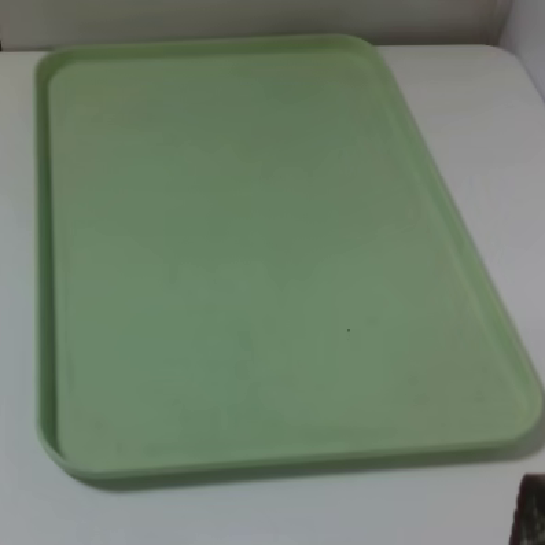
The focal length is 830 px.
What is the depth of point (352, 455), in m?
0.431
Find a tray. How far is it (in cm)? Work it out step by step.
Position in the image: (265, 291)
Edge pixels: (41, 266), (468, 237)
Size in pixels = sqrt((468 - 41)^2 + (266 - 237)^2) = 428 px
True size ≈ 26.7 cm
Distance from the camera = focal length * true size / size in pixels = 830 * 26.7 / 428 = 51.8 cm
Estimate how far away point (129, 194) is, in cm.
54.8
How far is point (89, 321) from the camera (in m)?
0.484
